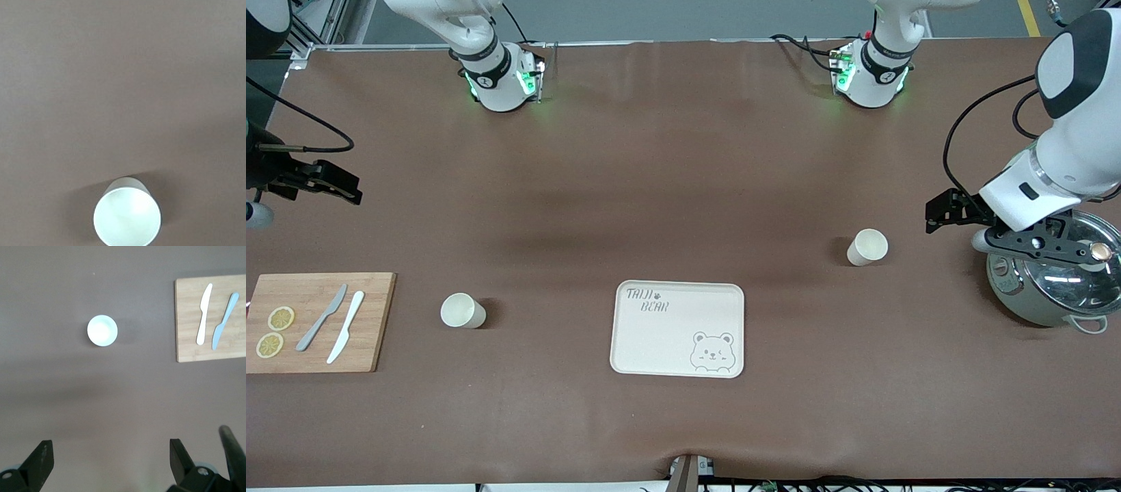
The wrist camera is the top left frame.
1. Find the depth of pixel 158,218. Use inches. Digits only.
18.1
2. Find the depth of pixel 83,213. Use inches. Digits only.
21.5
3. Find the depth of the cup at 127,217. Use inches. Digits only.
18.4
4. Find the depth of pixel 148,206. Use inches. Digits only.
18.2
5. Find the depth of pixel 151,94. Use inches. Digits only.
20.8
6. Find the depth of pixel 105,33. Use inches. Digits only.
20.3
